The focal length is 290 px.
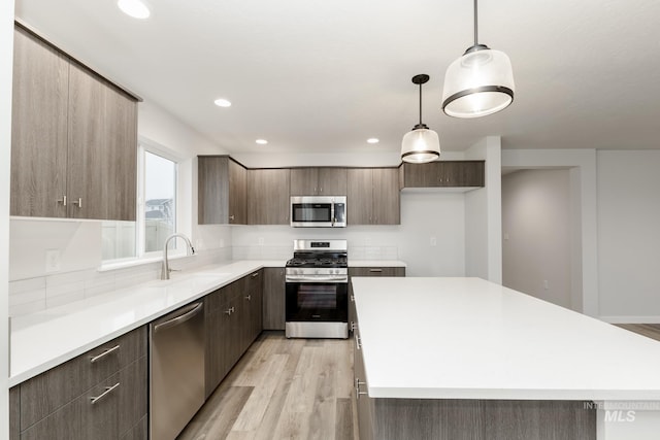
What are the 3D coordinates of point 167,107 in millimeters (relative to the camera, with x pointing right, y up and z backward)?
(-1494, 1034, -2711)

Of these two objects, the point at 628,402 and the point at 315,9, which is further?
the point at 315,9

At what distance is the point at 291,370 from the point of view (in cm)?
279

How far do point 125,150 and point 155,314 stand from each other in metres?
0.97

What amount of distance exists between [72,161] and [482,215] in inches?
156

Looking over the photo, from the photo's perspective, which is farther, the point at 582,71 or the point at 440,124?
the point at 440,124

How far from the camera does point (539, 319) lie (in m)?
1.35

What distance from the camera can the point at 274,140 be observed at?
149 inches

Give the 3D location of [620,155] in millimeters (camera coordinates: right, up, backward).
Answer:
(4217, 944, -4281)

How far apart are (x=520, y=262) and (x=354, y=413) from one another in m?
4.95

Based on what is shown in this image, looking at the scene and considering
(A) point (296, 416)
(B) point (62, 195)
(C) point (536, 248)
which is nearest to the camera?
(B) point (62, 195)

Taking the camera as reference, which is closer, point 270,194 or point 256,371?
point 256,371

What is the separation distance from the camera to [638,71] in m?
2.10

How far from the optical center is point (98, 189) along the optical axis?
1.54 metres

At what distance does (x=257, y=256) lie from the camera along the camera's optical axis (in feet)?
14.3

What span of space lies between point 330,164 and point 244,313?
2397mm

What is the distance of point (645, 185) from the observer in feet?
14.0

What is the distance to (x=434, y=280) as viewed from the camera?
7.79 feet

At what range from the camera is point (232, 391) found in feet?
7.98

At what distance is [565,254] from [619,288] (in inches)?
30.1

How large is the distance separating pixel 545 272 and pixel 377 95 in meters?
4.52

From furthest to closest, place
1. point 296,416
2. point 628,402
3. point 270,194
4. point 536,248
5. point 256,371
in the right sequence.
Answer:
point 536,248 → point 270,194 → point 256,371 → point 296,416 → point 628,402

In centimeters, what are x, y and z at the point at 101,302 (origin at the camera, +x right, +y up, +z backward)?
(-138, -50, -178)
